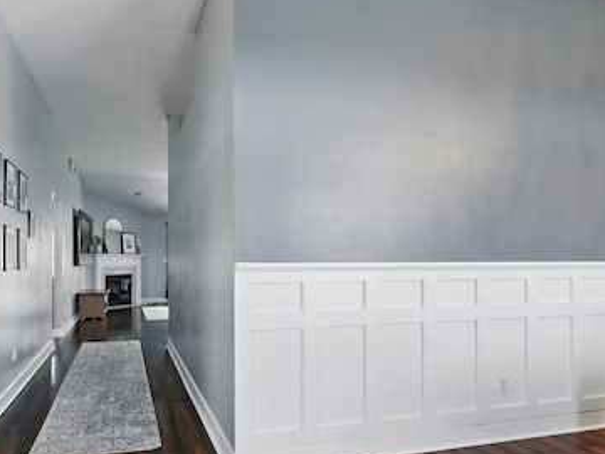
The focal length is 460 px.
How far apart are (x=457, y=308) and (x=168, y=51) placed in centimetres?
323

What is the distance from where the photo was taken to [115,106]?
553 cm

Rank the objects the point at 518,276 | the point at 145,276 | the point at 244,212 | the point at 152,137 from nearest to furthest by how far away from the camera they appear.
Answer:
the point at 244,212
the point at 518,276
the point at 152,137
the point at 145,276

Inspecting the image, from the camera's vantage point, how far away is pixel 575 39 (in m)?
3.45

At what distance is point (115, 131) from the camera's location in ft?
21.3

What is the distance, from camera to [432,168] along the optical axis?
293 cm

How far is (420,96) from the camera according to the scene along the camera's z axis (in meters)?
2.94

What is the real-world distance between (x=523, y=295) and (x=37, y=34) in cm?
418

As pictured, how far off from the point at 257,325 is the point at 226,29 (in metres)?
1.69

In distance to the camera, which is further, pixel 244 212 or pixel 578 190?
pixel 578 190

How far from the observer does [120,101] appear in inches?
211

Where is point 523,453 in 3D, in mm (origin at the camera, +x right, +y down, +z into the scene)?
(1249, 1308, 2744)

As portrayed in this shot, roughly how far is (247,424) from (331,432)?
0.49 metres

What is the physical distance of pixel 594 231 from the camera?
3.37 meters

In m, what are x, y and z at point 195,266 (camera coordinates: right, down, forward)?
(-0.91, 0.34, 3.79)

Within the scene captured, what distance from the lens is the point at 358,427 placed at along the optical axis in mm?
2568

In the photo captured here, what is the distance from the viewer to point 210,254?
3067mm

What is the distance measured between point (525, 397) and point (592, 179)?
5.03ft

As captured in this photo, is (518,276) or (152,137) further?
(152,137)

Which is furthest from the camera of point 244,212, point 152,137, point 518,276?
point 152,137

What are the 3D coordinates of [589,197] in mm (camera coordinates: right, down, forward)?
(1886, -180, 3372)

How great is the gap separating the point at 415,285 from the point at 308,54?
56.7 inches
